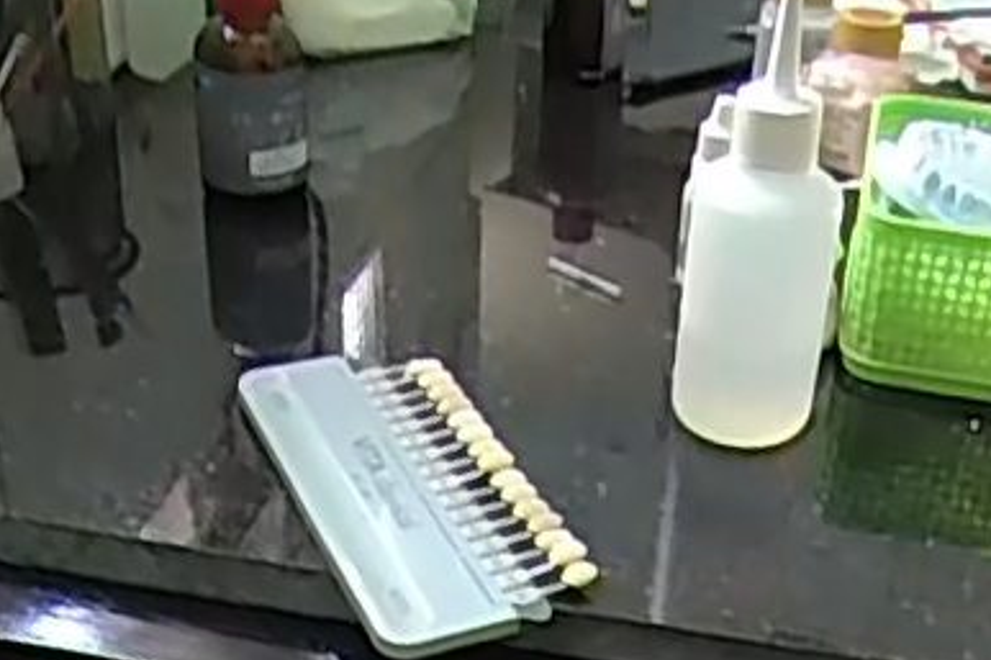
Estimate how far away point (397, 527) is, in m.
0.48
